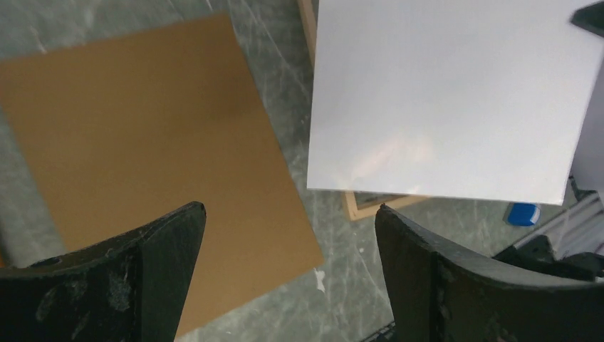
How far are the fingers' ends from the brown backing board @ [137, 117]?
1. 18.7 cm
2. 35.4 cm
Answer: 2. 35.4 cm
